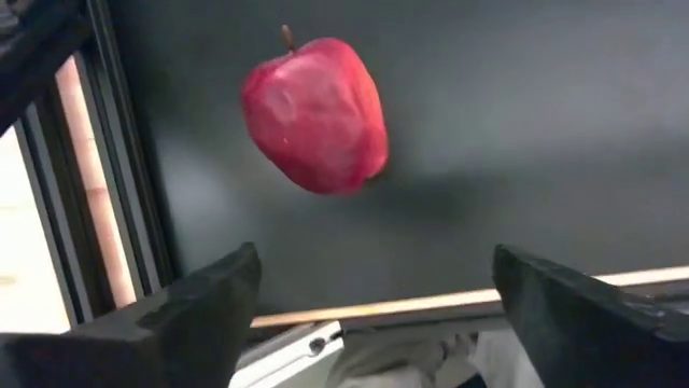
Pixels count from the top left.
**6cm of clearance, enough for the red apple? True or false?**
False.

